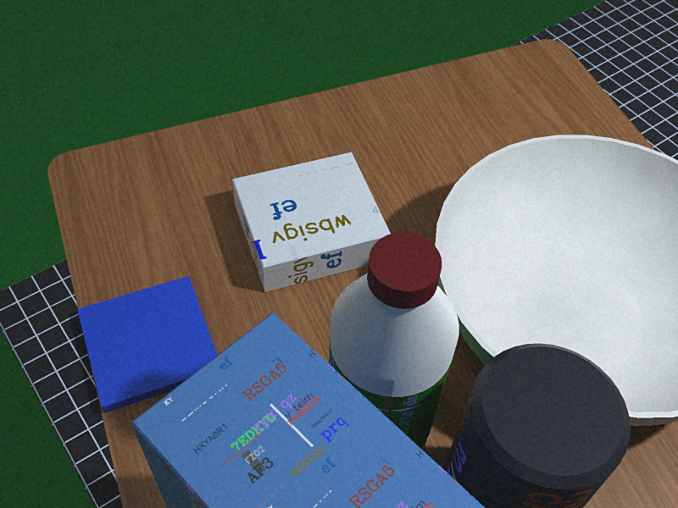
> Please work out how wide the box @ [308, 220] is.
8.6 centimeters
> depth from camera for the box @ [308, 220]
50.0 centimeters
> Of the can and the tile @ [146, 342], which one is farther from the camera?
the tile
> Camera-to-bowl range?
51.7 centimeters
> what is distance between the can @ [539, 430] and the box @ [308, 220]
22.8 centimeters
